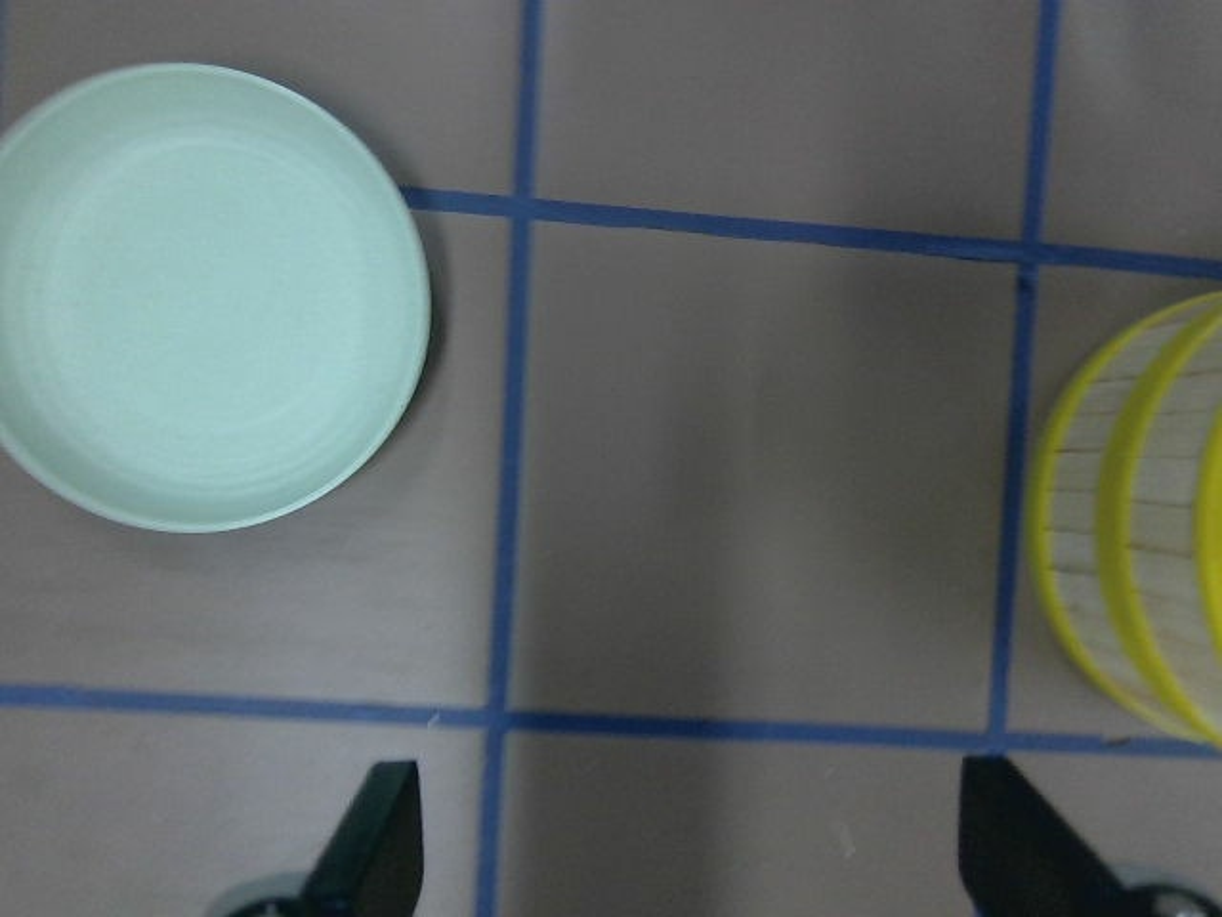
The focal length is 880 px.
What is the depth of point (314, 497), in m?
0.384
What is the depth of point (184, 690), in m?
0.407
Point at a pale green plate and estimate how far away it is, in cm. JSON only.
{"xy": [214, 277], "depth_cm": 40.2}
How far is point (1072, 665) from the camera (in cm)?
43.5
